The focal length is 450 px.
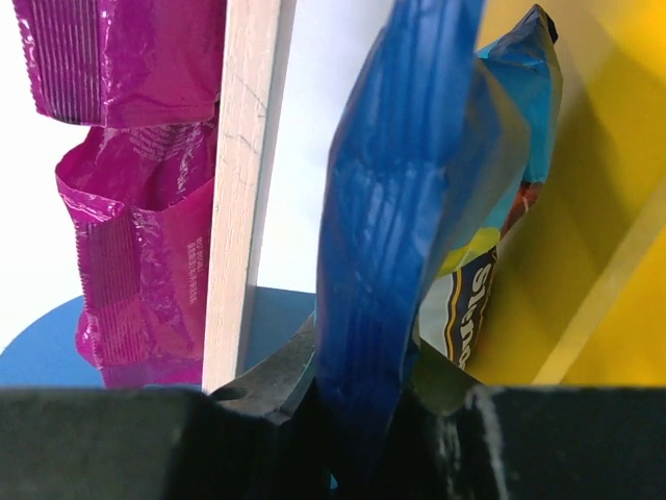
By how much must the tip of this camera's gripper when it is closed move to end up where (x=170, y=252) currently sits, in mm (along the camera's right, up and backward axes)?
(-66, 19, -14)

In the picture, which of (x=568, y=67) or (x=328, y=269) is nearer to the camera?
(x=328, y=269)

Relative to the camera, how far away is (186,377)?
0.751 feet

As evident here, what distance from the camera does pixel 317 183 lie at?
59.5 cm

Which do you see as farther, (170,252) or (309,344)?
(170,252)

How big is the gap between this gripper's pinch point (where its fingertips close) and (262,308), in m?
0.221

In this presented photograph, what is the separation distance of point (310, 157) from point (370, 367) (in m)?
0.511

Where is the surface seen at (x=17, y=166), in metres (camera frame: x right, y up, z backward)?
(-0.413, 0.110, -0.614)

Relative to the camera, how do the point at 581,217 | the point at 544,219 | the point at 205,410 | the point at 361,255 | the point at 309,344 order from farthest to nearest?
the point at 544,219
the point at 581,217
the point at 309,344
the point at 361,255
the point at 205,410

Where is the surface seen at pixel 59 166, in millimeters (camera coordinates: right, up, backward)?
(-92, 28, -157)

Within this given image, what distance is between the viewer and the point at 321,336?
0.080 metres

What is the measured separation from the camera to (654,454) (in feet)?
0.095

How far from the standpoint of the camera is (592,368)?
31.5cm

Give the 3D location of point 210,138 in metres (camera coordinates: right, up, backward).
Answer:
(-0.046, 0.043, -0.175)

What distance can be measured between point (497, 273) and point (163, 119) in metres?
0.161

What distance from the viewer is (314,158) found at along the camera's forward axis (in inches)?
22.31

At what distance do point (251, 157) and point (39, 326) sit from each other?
26.9cm

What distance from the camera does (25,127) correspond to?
57.6cm

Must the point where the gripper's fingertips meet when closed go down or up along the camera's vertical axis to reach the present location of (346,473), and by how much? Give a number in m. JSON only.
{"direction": "down", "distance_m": 0.022}

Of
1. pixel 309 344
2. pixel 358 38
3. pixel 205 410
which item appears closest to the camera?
pixel 205 410

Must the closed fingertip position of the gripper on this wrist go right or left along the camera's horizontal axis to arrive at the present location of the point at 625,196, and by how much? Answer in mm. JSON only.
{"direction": "right", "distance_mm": 88}

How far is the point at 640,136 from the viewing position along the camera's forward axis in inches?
5.48

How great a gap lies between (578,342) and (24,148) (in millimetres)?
670

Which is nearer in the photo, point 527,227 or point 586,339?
point 586,339

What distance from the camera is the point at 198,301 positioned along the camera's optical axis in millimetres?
189

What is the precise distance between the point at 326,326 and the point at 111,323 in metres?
0.131
